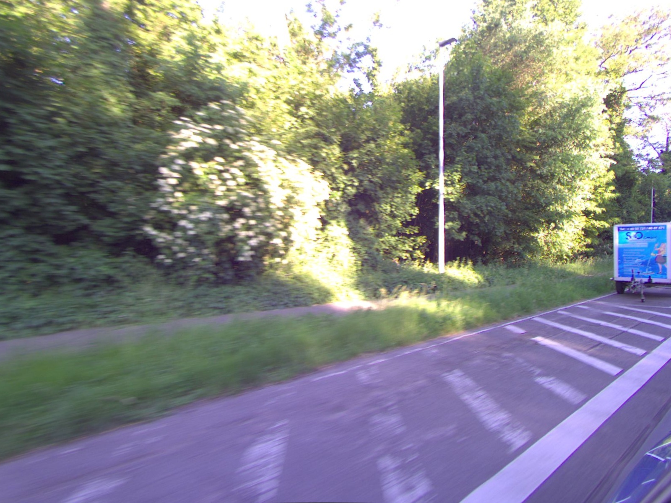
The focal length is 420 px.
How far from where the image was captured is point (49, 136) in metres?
7.48

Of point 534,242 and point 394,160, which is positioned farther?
point 534,242

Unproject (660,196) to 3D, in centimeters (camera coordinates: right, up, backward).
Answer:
(3247, 530, -4245)

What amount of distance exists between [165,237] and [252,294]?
2231 millimetres

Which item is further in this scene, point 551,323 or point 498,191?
point 498,191

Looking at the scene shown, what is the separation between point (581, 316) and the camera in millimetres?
8894

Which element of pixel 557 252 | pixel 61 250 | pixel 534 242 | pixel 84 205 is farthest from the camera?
pixel 557 252

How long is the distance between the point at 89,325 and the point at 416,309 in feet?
19.1

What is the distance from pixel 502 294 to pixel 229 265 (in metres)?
6.51

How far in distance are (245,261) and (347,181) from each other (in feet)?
19.0

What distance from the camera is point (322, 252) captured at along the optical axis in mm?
13469

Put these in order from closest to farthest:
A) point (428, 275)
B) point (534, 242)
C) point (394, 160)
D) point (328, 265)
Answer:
point (328, 265) → point (428, 275) → point (394, 160) → point (534, 242)

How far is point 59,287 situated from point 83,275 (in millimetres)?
540

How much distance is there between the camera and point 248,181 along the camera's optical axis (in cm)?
950

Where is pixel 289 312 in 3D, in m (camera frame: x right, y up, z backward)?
(-0.99, -1.28, -8.97)

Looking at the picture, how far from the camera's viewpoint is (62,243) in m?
8.83

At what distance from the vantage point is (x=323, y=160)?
13365mm

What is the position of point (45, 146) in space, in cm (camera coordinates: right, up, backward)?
(-527, 183, -741)

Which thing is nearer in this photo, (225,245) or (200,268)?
(225,245)

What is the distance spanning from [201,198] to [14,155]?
338 cm

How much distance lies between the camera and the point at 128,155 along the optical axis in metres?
7.90

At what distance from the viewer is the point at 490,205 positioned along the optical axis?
60.4ft

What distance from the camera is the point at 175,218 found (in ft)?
28.0
